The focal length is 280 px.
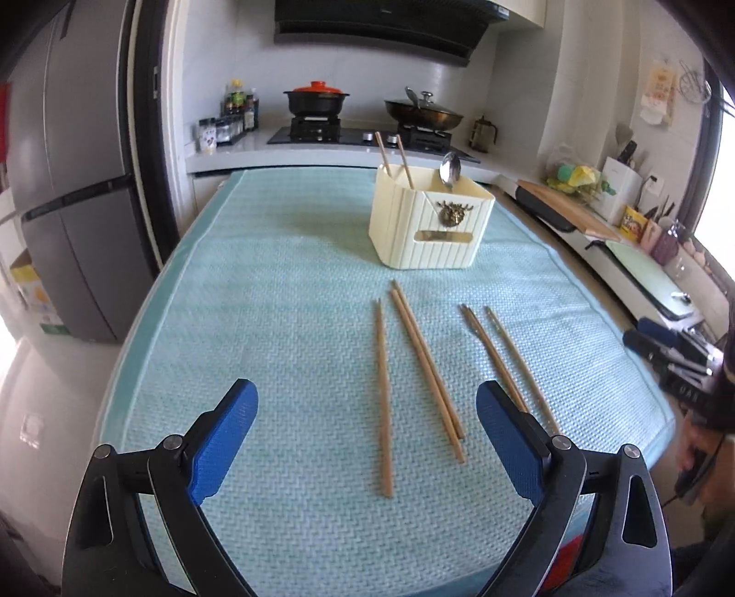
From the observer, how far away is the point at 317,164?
2.460ft

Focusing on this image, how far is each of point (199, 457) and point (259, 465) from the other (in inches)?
6.41

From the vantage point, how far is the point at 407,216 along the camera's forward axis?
0.357m

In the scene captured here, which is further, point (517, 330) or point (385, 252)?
point (385, 252)

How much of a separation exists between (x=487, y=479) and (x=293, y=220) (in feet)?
1.613

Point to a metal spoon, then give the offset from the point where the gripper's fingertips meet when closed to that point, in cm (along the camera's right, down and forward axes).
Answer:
(449, 169), offset (14.3, -26.2, 29.7)

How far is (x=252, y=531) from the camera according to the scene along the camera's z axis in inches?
5.84

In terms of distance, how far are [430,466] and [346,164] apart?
0.789 m

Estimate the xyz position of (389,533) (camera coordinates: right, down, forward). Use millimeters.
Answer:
(18, 173, 162)

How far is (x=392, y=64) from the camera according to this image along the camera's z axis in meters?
0.973

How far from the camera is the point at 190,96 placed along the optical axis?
22.39 inches

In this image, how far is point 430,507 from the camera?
0.179m

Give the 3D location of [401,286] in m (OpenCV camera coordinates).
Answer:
(0.049, -0.024, 0.388)

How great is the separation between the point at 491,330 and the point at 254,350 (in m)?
0.288

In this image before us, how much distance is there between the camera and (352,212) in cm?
54.8

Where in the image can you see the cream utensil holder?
[429, 229]

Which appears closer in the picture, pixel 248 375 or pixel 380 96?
pixel 248 375

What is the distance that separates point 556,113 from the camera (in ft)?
2.447

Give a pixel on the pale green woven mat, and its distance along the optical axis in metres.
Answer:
[285,294], 0.350 metres

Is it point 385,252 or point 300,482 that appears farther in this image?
point 385,252
